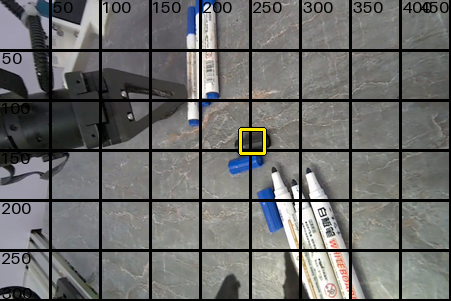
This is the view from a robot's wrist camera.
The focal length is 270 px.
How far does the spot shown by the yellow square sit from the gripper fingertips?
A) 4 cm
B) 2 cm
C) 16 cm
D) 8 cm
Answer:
C) 16 cm
